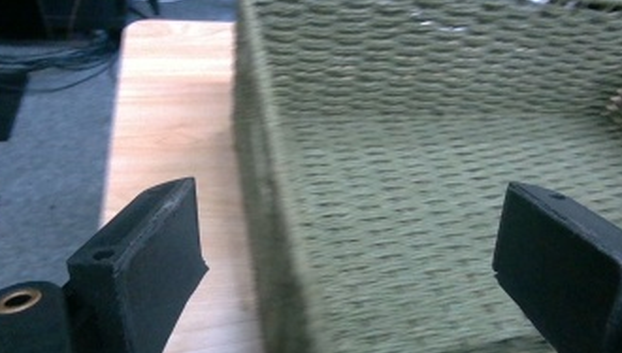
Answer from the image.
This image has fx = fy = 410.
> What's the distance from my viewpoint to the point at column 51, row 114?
approximately 118.1 cm
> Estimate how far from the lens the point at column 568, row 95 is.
approximately 39.8 cm
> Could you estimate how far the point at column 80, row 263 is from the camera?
approximately 6.5 cm
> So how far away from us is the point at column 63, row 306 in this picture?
approximately 6.1 cm
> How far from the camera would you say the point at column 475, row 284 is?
approximately 25.6 cm
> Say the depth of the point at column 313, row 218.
approximately 27.3 cm
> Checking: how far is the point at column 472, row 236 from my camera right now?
approximately 28.4 cm
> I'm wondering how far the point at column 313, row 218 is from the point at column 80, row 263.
approximately 21.3 cm
